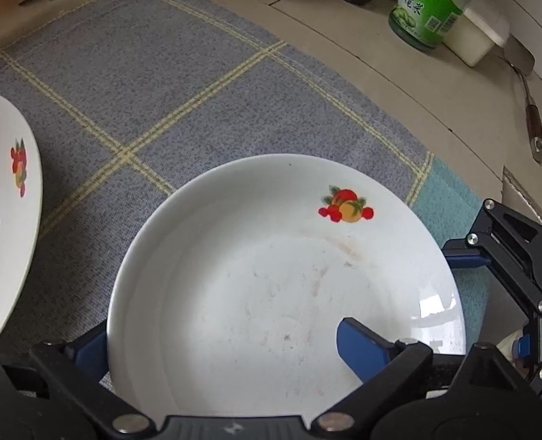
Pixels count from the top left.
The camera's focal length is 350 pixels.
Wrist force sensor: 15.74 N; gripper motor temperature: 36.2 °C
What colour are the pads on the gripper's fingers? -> Dark blue
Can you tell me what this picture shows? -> A white dish with a small fruit design sits on a grey cloth with yellow lines, with black and blue gripper parts around it and part of another dish at the left.
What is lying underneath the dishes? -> A checked cloth
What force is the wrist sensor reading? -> The wrist force sensor reads 15.74 N.
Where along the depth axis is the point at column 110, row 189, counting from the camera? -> 17.3 centimetres.
